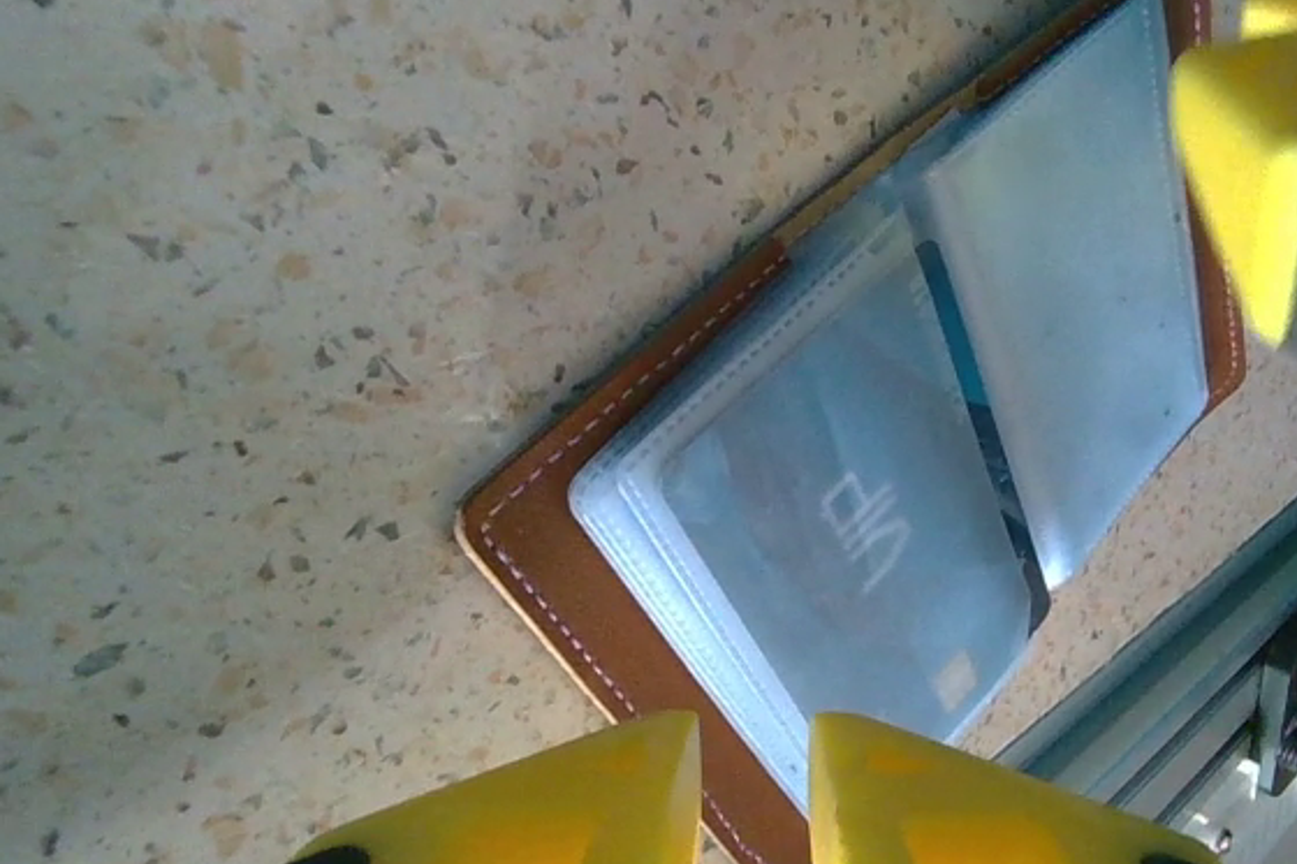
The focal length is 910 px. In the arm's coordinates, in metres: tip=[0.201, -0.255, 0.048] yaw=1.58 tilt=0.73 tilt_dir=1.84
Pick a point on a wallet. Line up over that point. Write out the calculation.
Wallet: at (522, 536)
Where the gripper would land: (590, 632)
Gap right in the picture ≈ -0.008 m
Gap up in the picture ≈ 0.015 m
Picture right, in the arm's axes = (cos(yaw), sin(yaw)) = (cos(1.58), sin(1.58)) = (-0.009, 1.000)
Picture up, in the arm's axes = (-sin(yaw), cos(yaw)) = (-1.000, -0.009)
Move = gap right * picture right + gap up * picture up = -0.008 * (-0.009, 1.000) + 0.015 * (-1.000, -0.009) = (-0.015, -0.008) m
Goal = tip + move = (0.201, -0.255) + (-0.015, -0.008) = (0.186, -0.263) m
Distance to move = sqrt((-0.015)^2 + (-0.008)^2) = 0.017 m
Lined up already (within 0.02 m)? 0.017 < 0.02, so yes
